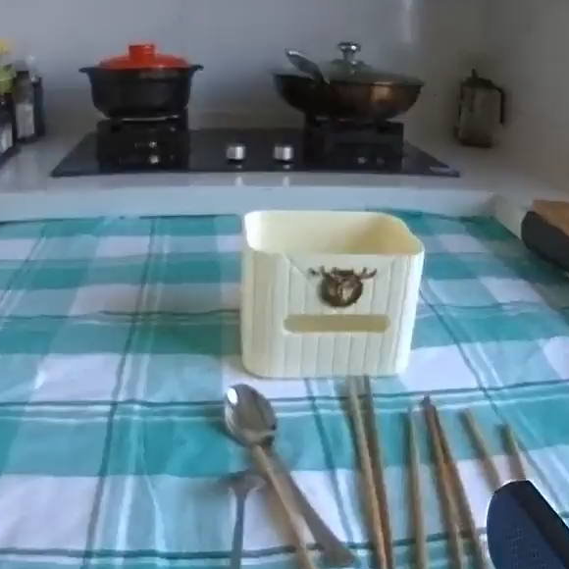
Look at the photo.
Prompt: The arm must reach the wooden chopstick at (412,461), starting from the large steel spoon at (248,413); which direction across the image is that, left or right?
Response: right

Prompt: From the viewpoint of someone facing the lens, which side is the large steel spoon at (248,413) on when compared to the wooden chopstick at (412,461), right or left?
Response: right

